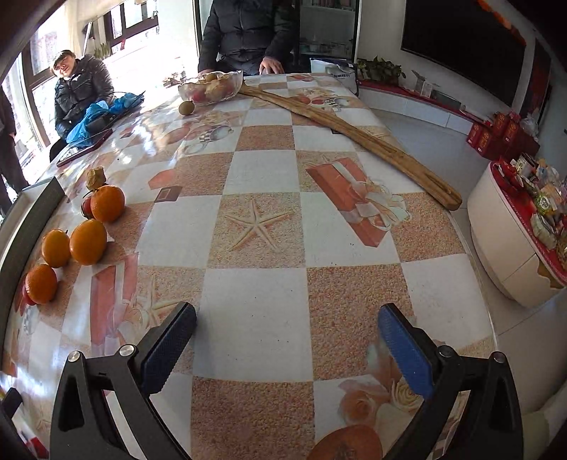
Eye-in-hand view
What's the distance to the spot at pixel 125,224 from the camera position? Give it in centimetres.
15.1 centimetres
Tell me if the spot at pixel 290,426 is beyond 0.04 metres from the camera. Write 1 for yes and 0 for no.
1
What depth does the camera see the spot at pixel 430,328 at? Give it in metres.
0.101 metres
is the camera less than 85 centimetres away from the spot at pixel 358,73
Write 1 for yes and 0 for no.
0
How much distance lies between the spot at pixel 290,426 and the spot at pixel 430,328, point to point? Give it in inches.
3.7 inches
